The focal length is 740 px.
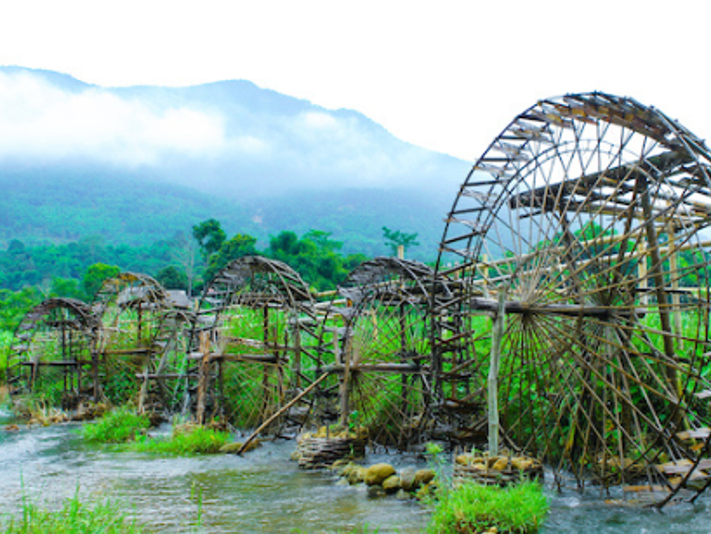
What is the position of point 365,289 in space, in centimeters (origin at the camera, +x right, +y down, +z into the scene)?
(27, 51, 1713)

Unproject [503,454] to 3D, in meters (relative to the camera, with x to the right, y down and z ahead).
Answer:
(2.30, 2.89, 11.47)

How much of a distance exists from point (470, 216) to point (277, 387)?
310 inches

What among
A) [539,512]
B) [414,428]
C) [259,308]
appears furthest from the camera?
[259,308]

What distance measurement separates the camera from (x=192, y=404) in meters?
24.3

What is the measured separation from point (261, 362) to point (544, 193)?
32.3 feet

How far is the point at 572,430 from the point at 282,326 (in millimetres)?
11498

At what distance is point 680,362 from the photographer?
12.1 m

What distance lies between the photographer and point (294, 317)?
18.6 m

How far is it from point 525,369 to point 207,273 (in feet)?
125

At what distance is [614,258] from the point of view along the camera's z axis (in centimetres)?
1151

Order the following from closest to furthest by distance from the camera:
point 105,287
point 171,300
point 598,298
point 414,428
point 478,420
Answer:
point 598,298
point 478,420
point 414,428
point 171,300
point 105,287

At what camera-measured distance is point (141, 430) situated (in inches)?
865

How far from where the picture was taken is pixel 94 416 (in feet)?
88.9

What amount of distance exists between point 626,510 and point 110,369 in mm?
21873

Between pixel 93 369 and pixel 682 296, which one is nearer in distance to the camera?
pixel 682 296

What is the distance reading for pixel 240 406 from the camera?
21908 millimetres

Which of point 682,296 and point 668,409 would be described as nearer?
point 668,409

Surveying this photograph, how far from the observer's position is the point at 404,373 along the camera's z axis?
16306mm

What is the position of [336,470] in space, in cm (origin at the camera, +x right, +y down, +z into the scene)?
(-35, 411, 1543)

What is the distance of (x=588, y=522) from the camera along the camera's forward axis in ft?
33.5

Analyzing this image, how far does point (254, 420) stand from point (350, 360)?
585 cm

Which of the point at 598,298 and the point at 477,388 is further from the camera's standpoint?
the point at 477,388
